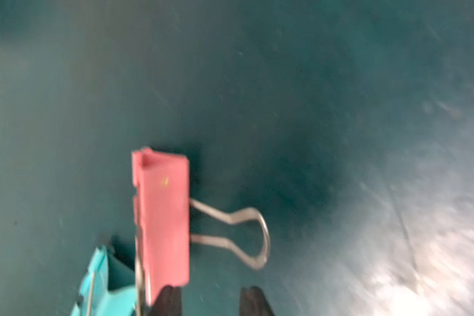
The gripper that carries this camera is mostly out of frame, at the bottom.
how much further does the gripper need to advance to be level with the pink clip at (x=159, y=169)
3.4 cm
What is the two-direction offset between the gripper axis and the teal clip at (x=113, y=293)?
Left: 4.1 cm and down: 3.0 cm
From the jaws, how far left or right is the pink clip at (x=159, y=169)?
Left: 1.7 cm
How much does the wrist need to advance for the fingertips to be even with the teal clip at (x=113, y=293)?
2.7 cm
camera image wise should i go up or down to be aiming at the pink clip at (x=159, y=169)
Up
